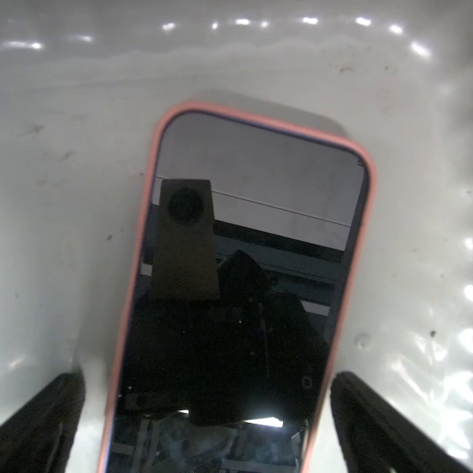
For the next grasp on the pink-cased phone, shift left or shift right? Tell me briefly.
Hmm, right.

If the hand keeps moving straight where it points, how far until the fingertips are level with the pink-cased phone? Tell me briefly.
Close to 2.8 cm.

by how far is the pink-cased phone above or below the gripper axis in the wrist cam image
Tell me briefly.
It's 8.1 cm up.

